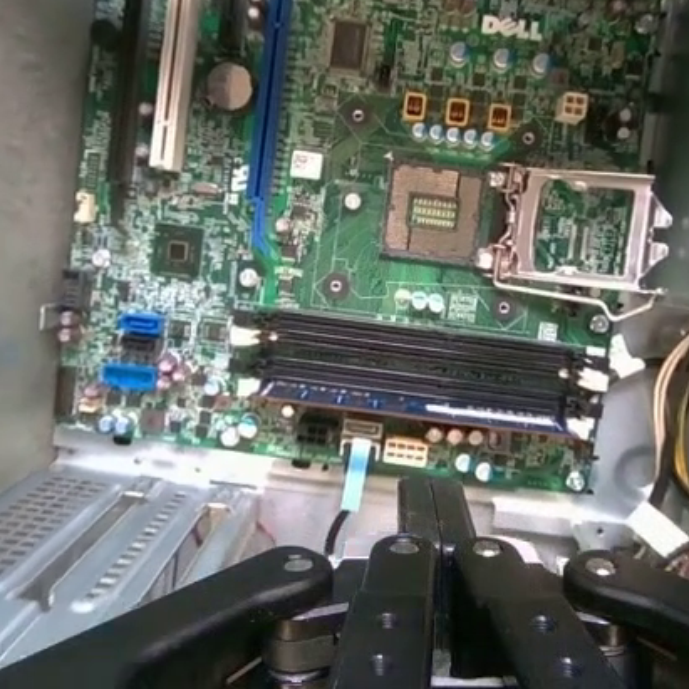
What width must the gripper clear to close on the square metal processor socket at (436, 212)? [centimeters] 4.1 centimeters.
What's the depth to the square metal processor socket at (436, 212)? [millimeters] 293 millimeters.
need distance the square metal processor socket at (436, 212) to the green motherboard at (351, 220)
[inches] 1.5 inches.
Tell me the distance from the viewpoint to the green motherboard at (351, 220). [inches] 11.6 inches.
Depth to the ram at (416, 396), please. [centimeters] 29.2 centimeters.
